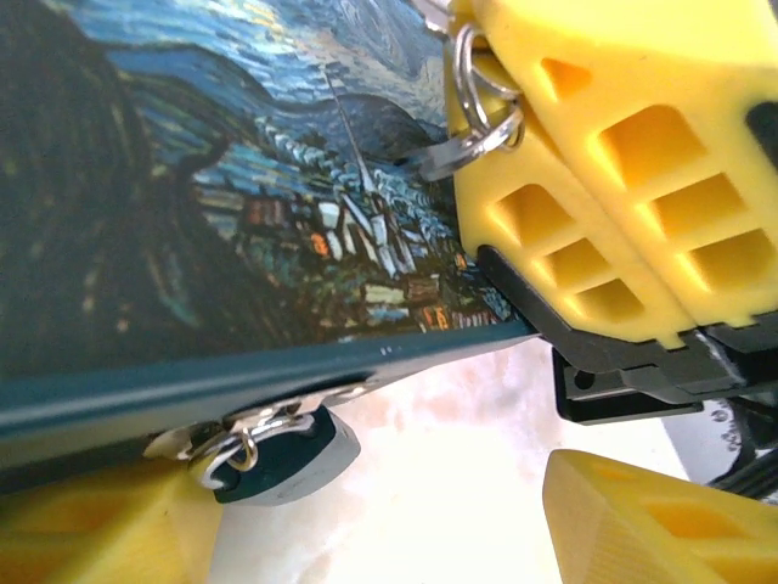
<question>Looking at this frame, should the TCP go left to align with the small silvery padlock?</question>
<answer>Yes</answer>
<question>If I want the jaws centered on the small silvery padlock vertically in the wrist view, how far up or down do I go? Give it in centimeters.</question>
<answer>0.3 centimetres up</answer>
